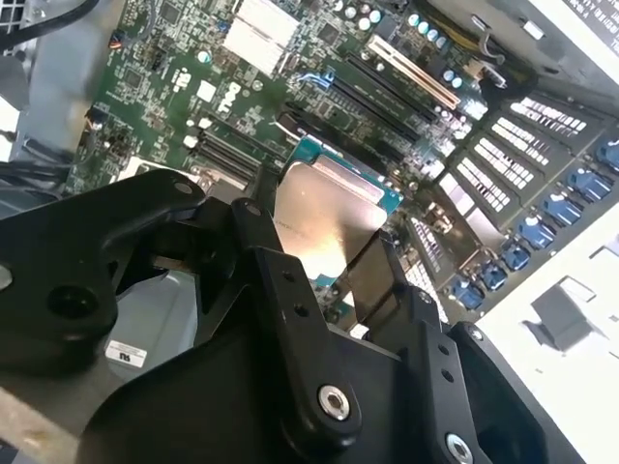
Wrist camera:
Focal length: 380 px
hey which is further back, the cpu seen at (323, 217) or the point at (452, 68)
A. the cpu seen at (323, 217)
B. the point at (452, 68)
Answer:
B
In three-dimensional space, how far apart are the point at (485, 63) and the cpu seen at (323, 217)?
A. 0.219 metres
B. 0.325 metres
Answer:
A
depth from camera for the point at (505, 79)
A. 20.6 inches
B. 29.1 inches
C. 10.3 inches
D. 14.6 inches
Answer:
C
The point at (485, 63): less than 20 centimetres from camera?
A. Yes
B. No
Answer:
B
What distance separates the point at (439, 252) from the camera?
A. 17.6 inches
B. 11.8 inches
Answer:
B
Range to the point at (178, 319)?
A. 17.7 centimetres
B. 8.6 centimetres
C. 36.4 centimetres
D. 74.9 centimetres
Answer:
C
